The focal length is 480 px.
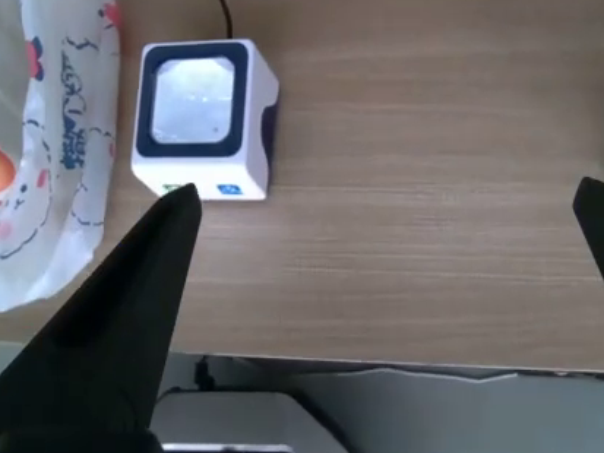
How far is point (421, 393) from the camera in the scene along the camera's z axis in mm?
1006

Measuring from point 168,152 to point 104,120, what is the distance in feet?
0.367

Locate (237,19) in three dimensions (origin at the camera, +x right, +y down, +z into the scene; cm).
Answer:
(-5.9, -19.5, 45.3)

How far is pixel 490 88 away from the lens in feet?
1.232

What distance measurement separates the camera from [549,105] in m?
0.360

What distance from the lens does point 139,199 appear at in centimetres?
41.7

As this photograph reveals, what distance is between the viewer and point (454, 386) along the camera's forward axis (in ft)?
3.274

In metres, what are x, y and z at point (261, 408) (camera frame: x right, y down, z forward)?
(-0.073, 0.333, 0.886)

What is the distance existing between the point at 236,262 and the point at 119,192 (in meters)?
0.128

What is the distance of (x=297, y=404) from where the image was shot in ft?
3.012

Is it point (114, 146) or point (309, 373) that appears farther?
point (309, 373)

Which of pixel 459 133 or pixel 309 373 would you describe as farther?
pixel 309 373

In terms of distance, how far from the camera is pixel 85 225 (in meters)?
0.405

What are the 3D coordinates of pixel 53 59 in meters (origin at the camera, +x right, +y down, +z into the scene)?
(-0.185, -0.126, 0.373)

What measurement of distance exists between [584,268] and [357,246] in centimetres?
16.4

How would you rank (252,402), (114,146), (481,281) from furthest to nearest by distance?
(252,402), (114,146), (481,281)

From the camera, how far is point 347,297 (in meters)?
0.355

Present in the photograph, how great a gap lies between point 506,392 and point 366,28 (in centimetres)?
85.1

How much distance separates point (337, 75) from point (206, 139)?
5.20 inches

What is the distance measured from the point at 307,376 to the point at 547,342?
0.809m

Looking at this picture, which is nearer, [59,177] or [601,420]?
[59,177]

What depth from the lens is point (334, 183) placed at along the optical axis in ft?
1.258

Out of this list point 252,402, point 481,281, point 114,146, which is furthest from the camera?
point 252,402
